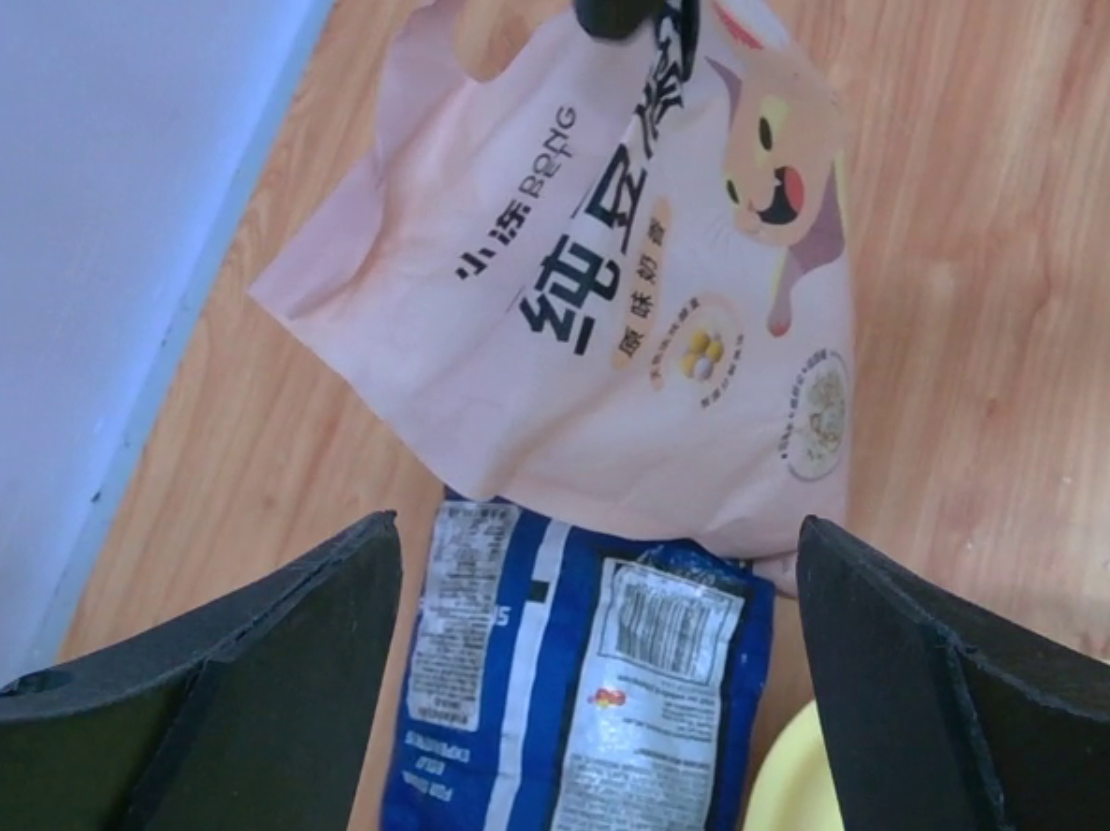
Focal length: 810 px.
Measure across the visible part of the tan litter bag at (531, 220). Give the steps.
Real size ≈ 19.0 cm
Endpoints: (353, 169), (851, 311)
Size in the image = √((851 - 353)² + (311 - 169)²) = 518 px
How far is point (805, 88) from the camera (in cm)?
29.6
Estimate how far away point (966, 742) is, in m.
0.081
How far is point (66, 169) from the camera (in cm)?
43.1
